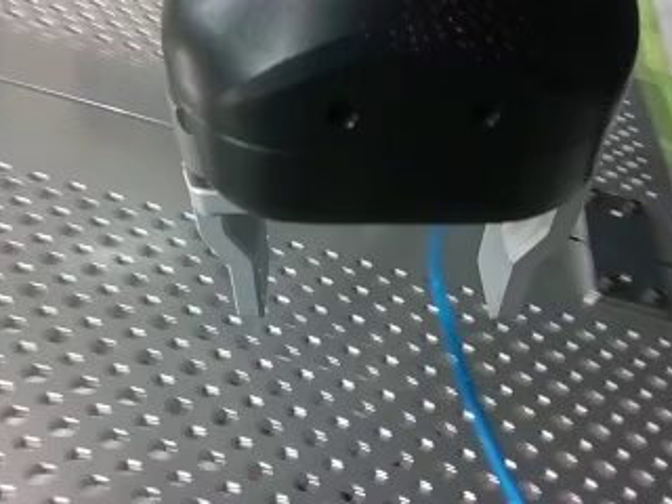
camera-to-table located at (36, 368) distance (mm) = 266
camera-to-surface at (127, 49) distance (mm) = 432
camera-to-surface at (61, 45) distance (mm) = 418
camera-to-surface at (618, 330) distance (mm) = 364
